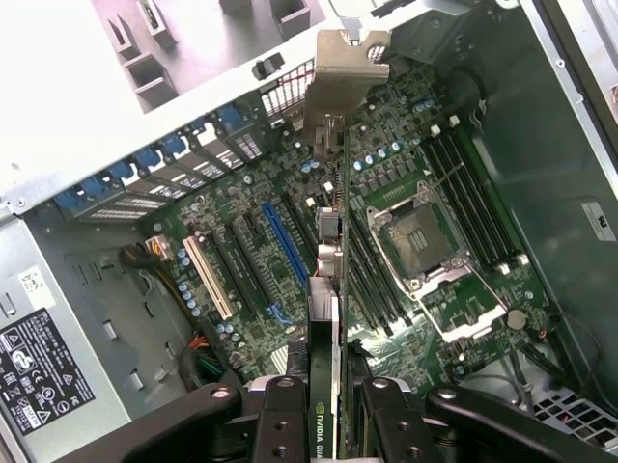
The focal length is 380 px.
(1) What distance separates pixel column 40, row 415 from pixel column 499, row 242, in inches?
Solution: Roughly 15.4 in in a straight line.
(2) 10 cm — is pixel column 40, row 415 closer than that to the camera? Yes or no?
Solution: no
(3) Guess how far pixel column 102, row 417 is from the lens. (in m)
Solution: I'd estimate 0.231 m.
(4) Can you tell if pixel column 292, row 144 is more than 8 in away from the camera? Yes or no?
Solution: yes
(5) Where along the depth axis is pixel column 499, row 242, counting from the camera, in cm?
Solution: Close to 36.9 cm.
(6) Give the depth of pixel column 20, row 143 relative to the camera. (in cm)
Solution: Pixel column 20, row 143 sits about 38.3 cm away.
